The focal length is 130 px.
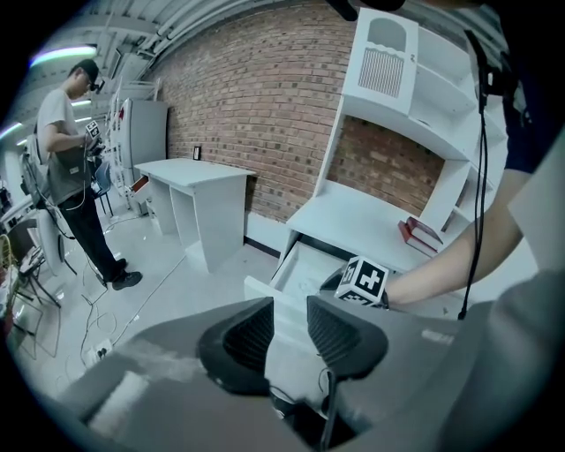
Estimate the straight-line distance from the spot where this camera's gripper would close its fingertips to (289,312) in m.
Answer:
0.128

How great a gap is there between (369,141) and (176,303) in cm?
163.4

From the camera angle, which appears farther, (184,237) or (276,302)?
(184,237)

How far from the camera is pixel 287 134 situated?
83.2cm

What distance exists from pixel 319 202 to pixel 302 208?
153 mm

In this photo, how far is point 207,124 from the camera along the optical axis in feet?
3.295

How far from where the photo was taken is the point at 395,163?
658 mm

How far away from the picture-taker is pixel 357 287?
0.193 metres

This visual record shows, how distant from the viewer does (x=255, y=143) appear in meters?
0.940

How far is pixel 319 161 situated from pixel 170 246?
1496 millimetres

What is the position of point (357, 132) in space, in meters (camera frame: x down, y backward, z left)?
(-0.600, -0.672, -0.448)

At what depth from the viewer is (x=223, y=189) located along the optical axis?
804mm

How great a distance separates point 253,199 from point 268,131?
0.570 meters

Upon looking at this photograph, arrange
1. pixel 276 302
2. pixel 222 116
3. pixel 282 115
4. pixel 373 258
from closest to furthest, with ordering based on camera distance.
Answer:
pixel 276 302 → pixel 373 258 → pixel 282 115 → pixel 222 116

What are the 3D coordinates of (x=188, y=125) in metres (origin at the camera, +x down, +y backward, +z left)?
(-1.155, -1.078, 1.089)

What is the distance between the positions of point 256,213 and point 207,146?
86.0 cm

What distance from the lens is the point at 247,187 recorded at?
3.735ft

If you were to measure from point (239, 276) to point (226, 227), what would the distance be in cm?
41.0

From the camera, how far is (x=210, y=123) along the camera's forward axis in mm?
985

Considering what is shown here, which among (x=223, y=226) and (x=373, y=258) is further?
(x=223, y=226)

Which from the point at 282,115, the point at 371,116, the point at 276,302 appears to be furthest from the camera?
the point at 282,115

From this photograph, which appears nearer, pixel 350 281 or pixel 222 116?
pixel 350 281

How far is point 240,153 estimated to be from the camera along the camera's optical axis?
40.15 inches

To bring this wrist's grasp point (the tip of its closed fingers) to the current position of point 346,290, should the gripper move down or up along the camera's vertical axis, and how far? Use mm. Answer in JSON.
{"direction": "down", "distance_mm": 54}

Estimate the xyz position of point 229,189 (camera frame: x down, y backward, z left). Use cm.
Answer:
(-26.7, -85.0, 38.5)

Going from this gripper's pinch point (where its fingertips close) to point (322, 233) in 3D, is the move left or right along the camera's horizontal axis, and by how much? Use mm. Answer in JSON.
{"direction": "right", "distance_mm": 96}

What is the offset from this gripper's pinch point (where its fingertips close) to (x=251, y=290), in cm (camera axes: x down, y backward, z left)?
(5.3, -10.1, 6.6)
